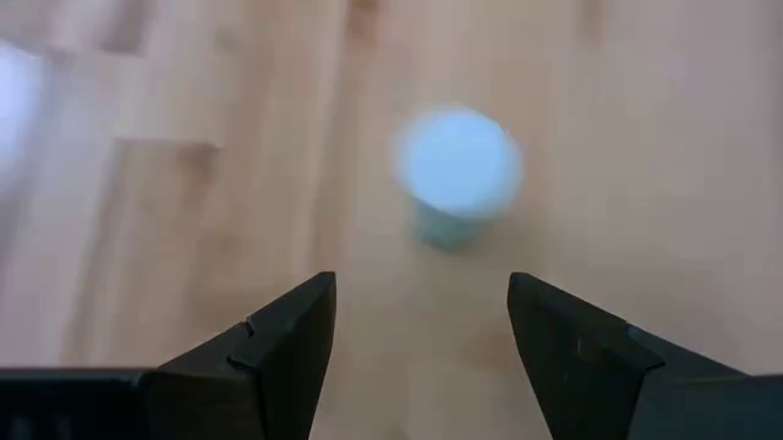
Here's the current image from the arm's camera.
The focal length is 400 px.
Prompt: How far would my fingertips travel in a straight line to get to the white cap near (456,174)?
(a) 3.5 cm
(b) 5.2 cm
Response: (a) 3.5 cm

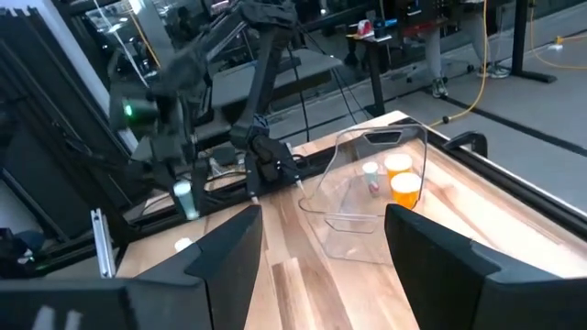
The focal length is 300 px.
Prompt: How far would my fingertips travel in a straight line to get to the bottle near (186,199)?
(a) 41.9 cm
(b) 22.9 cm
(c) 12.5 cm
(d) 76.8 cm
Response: (a) 41.9 cm

